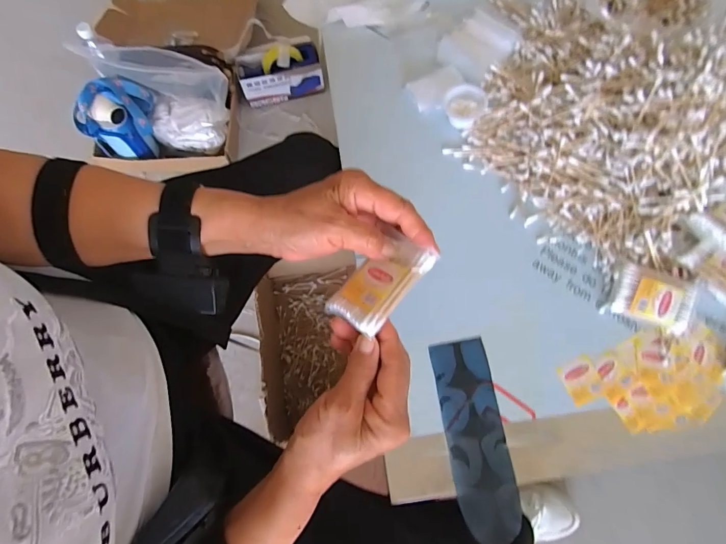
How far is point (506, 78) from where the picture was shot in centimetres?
51.9

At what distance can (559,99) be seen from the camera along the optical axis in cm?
47.9

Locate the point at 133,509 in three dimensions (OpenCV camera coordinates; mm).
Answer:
(-161, 167, 282)

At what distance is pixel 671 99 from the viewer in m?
0.416

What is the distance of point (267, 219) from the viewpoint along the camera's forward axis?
0.949 ft

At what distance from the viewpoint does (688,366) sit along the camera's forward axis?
1.384 ft

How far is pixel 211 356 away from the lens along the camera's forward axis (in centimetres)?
46.6

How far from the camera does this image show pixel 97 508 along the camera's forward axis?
189mm

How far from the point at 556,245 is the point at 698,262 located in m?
0.140

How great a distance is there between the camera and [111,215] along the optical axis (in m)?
0.281

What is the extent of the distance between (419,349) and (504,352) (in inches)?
3.59

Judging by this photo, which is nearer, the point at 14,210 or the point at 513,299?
the point at 14,210

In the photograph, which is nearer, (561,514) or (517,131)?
(517,131)

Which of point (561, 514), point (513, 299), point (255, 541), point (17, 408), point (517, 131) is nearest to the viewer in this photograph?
point (17, 408)

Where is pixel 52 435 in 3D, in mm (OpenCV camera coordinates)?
(-143, 75, 185)

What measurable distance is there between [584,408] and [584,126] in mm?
317

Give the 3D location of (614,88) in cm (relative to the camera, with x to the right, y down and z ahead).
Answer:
(28.2, -20.6, 45.1)

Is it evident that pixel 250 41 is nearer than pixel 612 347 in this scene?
No

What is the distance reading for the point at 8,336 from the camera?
180mm

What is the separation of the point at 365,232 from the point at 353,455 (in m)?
0.152

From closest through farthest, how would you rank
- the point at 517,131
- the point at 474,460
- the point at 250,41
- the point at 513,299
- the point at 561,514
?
the point at 474,460 → the point at 513,299 → the point at 517,131 → the point at 561,514 → the point at 250,41

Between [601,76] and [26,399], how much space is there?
0.584 metres

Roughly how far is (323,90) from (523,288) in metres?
0.851
